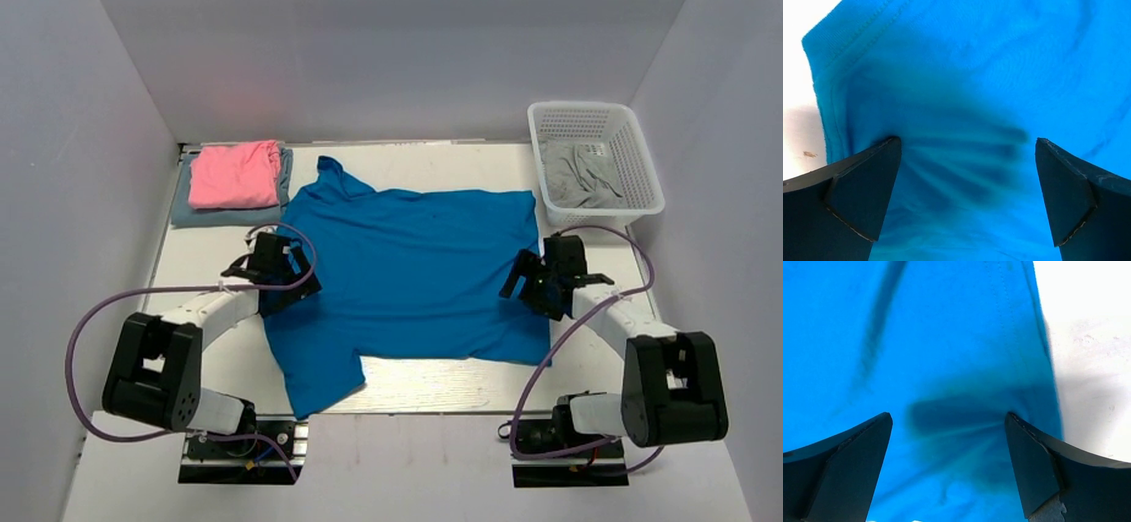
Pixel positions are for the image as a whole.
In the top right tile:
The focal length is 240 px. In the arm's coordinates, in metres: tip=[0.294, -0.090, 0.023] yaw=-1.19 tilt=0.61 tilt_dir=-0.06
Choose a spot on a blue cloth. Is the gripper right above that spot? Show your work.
Blue cloth: at (999, 76)
Spot straight below the gripper: (963, 137)
Offset right in the image: about 0.023 m
Offset up in the image: about 0.038 m
Image right, in the arm's axes = (cos(yaw), sin(yaw)) = (cos(-1.19), sin(-1.19)) = (0.372, -0.928)
Image up, in the arm's axes = (-sin(yaw), cos(yaw)) = (0.928, 0.372)
Move = offset right * image right + offset up * image up = 0.023 * (0.372, -0.928) + 0.038 * (0.928, 0.372) = (0.044, -0.007) m
Target = tip + move = (0.294, -0.090) + (0.044, -0.007) = (0.338, -0.097) m
Distance to move = sqrt(0.044^2 + (-0.007)^2) = 0.045 m
Lined up (within 0.02 m)? 0.045 >= 0.02, so no
